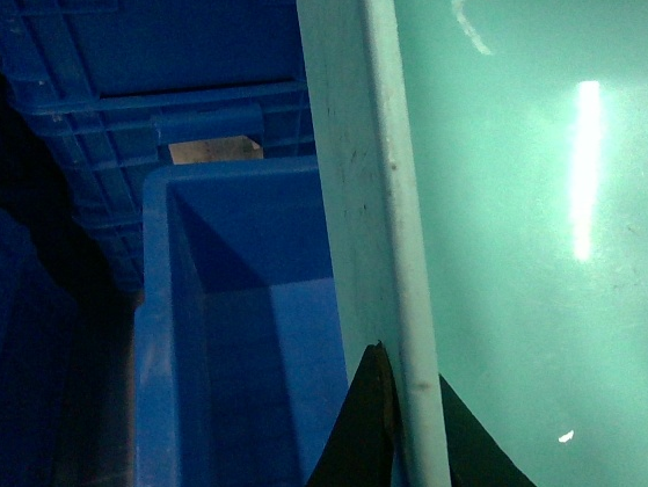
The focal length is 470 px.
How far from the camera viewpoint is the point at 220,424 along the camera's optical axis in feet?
1.385

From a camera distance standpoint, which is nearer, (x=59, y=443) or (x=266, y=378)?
(x=266, y=378)

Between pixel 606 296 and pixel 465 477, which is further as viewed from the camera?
pixel 606 296

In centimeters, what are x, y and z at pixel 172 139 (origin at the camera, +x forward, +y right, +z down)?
(46.0, -14.4, -9.9)

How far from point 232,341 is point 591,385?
1.160 ft

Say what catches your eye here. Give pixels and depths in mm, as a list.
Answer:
- crate [238, 354]: 460 mm

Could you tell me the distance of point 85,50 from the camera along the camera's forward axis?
39.2 centimetres

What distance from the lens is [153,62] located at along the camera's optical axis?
16.18 inches

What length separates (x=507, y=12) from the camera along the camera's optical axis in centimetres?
18.8

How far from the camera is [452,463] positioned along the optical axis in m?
0.065

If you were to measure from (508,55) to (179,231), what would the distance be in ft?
0.915

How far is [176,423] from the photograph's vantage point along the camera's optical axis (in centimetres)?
25.4

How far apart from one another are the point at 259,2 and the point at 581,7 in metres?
0.269

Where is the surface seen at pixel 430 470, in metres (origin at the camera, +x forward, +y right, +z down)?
(0.067, 0.016, 0.034)

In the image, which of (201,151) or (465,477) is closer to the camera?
(465,477)

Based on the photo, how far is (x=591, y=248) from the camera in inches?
7.25

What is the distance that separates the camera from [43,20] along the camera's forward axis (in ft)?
1.216

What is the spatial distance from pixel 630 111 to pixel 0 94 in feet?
1.545
